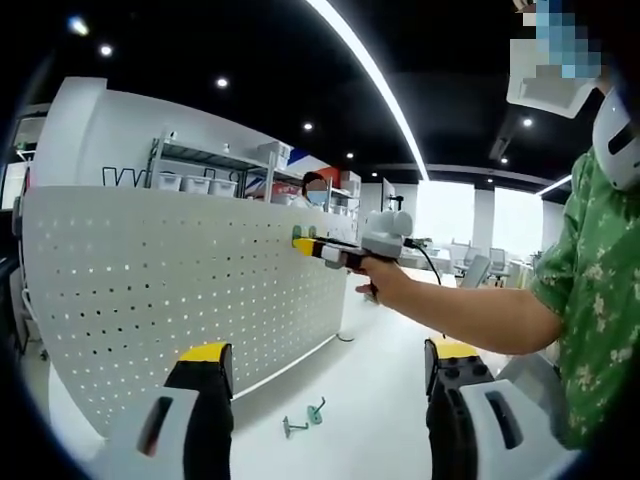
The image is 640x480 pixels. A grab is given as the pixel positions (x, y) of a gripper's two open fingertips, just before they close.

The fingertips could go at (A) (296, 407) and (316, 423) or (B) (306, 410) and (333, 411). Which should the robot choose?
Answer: B

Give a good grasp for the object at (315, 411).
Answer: [[304, 414], [330, 402]]

